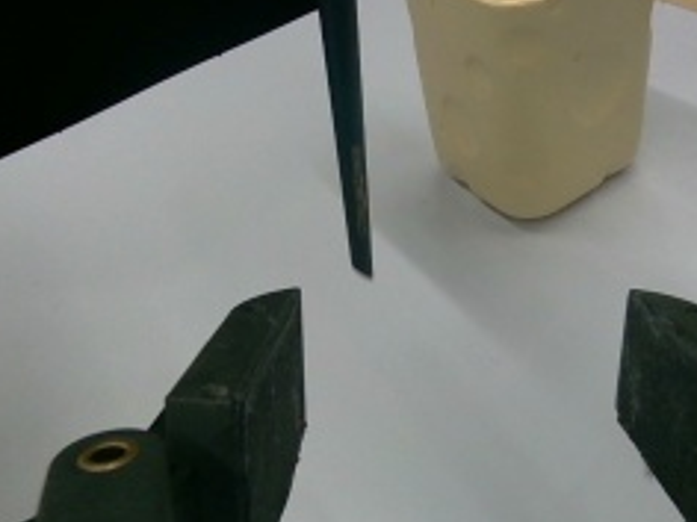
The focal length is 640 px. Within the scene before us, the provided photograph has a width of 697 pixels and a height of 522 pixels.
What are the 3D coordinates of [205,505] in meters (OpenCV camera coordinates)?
(-0.016, 0.027, 0.072)

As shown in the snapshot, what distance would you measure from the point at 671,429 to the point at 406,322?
193mm

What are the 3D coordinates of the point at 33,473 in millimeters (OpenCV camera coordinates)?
(-127, 87, 269)

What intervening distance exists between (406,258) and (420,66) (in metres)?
0.086

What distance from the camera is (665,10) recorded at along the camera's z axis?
39.8 cm

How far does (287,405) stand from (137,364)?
22.7 centimetres

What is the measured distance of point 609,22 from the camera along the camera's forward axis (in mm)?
237

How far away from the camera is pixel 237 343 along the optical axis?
0.084m

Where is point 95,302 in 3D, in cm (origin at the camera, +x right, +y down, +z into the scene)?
(-12.6, 2.1, 33.6)

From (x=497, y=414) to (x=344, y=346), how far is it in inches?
2.90

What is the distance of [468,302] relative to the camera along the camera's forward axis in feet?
0.893

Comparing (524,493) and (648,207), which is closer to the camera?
(524,493)

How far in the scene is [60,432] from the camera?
0.281m

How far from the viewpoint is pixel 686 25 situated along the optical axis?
14.93 inches

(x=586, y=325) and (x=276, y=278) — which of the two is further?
(x=276, y=278)

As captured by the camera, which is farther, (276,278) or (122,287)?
(122,287)

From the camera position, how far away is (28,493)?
263 mm

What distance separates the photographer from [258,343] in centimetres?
8.4

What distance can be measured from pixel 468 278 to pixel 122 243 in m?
0.196

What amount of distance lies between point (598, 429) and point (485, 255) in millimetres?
99

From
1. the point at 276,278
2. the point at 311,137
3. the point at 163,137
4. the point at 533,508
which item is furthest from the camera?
the point at 163,137

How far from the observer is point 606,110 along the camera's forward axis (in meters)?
0.265

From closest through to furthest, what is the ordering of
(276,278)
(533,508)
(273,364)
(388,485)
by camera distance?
(273,364)
(533,508)
(388,485)
(276,278)
